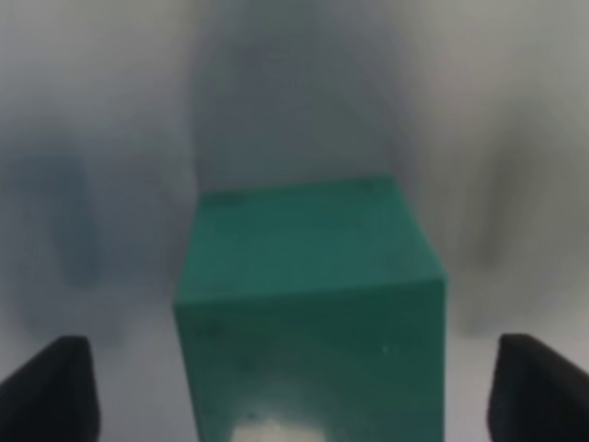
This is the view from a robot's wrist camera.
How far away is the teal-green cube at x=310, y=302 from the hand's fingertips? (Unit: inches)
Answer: About 1.4 in from the teal-green cube at x=310, y=302.
